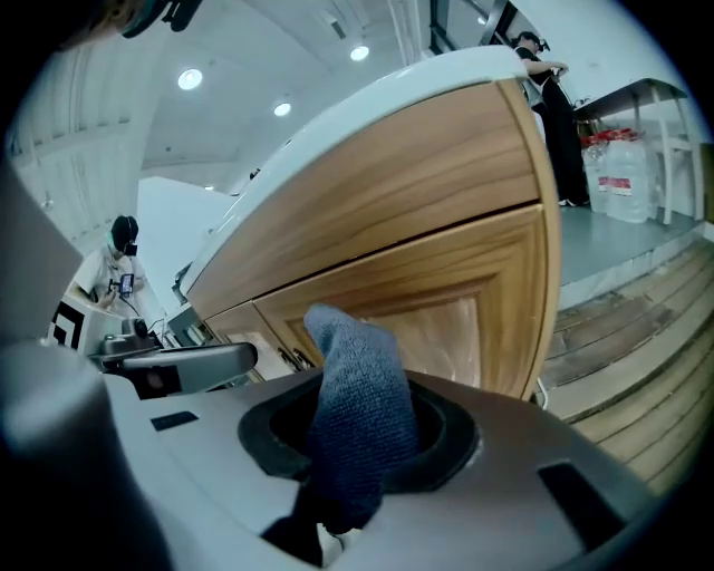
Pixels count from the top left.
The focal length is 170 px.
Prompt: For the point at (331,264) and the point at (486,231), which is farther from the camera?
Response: Seen from the camera, of the point at (331,264) and the point at (486,231) the further one is the point at (331,264).

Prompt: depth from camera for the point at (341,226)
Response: Seen from the camera, the point at (341,226) lies at a depth of 11 cm.

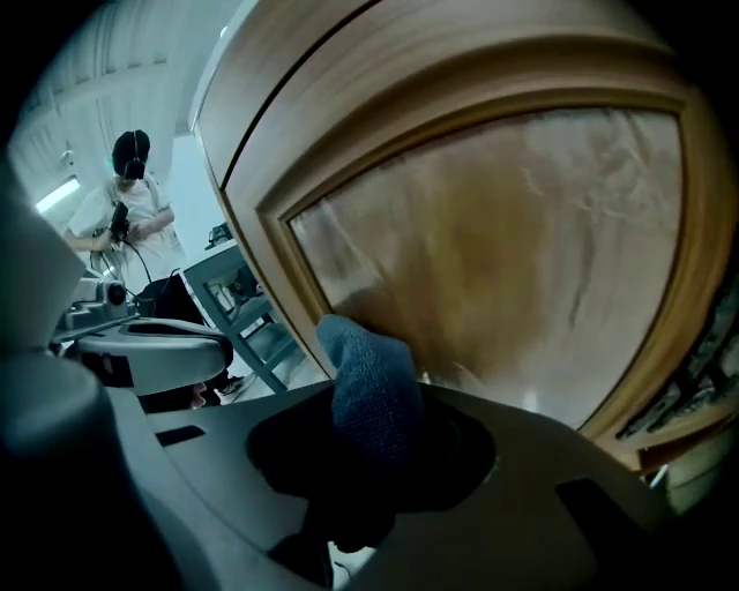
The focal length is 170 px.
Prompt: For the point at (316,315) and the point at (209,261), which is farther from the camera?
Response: Seen from the camera, of the point at (316,315) and the point at (209,261) the further one is the point at (209,261).

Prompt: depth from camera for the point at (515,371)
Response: Seen from the camera, the point at (515,371) lies at a depth of 6 cm.

